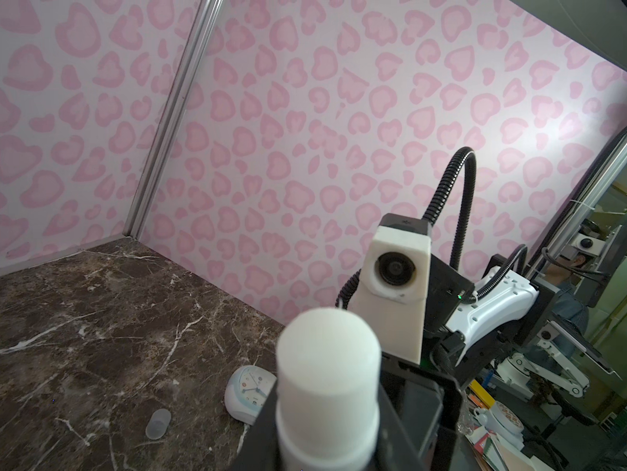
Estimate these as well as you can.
Looking through the camera, point x=350, y=220 is about 73.7 centimetres away.
Looking through the camera, point x=281, y=142 is about 70.9 centimetres away.
Looking through the camera, point x=276, y=26 is about 65.0 centimetres away.
